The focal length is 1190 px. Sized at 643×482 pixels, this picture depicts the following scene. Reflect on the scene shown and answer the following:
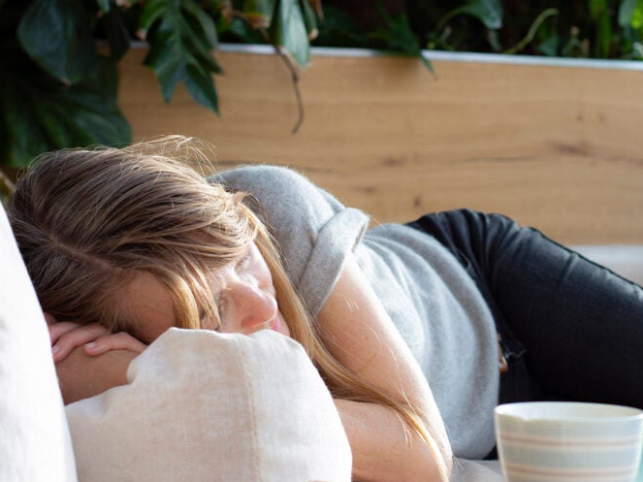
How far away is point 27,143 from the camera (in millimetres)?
1903

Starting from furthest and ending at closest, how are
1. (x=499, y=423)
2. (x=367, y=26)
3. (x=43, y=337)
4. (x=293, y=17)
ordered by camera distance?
(x=367, y=26) → (x=293, y=17) → (x=43, y=337) → (x=499, y=423)

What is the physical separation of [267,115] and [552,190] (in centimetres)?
64

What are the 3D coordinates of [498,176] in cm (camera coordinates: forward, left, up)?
(243, -36, 13)

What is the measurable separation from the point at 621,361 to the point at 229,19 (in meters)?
1.04

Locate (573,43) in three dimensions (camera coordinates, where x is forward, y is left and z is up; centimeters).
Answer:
(259, -56, 44)

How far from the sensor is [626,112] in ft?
8.24

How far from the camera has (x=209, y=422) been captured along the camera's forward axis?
83 centimetres

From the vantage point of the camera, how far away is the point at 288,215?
4.14 feet

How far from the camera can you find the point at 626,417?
650mm

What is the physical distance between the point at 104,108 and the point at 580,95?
3.42 ft

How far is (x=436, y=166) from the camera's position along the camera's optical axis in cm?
239

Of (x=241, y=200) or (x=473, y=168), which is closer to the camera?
(x=241, y=200)

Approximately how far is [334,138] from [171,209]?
4.17ft

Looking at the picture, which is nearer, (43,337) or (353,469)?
(43,337)

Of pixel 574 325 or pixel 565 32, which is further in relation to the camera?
pixel 565 32

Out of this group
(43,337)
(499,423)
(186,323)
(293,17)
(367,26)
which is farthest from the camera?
(367,26)

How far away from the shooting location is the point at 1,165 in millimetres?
1949

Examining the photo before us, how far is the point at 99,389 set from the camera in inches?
41.6

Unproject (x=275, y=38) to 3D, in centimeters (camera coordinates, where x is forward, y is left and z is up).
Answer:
(209, 8, 35)

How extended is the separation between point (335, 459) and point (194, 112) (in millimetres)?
1381

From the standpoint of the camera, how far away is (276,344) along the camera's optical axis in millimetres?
870

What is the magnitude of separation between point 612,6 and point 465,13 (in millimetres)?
538
